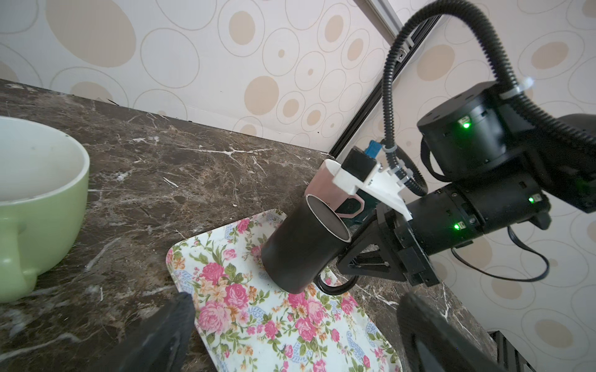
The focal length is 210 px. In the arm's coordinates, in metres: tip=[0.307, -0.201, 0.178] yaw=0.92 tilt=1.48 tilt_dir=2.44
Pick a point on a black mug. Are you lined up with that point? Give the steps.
Black mug: pixel (311, 236)
Spot straight below the gripper: below the image
Gap right in the image ≈ 0.061 m
Gap up in the image ≈ 0.124 m
Image right, in the arm's axes = (cos(yaw), sin(yaw)) = (cos(0.92), sin(0.92)) = (0.606, 0.796)
Image up, in the arm's axes = (-sin(yaw), cos(yaw)) = (-0.796, 0.606)
Move = gap right × image right + gap up × image up = 0.061 × (0.606, 0.796) + 0.124 × (-0.796, 0.606) = (-0.062, 0.124) m
Goal = tip + move = (0.307, -0.201) + (-0.062, 0.124) = (0.245, -0.077) m
Length of the move = √((-0.062)² + 0.124²) = 0.139 m
Lined up (within 0.02 m)? 0.139 ≥ 0.02, so no
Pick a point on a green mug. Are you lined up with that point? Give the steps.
Green mug: pixel (54, 221)
Spot straight below the gripper: below the image
Gap right in the image ≈ -0.144 m
Gap up in the image ≈ 0.062 m
Image right, in the arm's axes = (cos(yaw), sin(yaw)) = (cos(0.92), sin(0.92)) = (0.606, 0.796)
Image up, in the arm's axes = (-sin(yaw), cos(yaw)) = (-0.796, 0.606)
Move = gap right × image right + gap up × image up = -0.144 × (0.606, 0.796) + 0.062 × (-0.796, 0.606) = (-0.137, -0.077) m
Goal = tip + move = (0.307, -0.201) + (-0.137, -0.077) = (0.170, -0.278) m
Length of the move = √((-0.137)² + (-0.077)²) = 0.157 m
Lined up (within 0.02 m)? 0.157 ≥ 0.02, so no
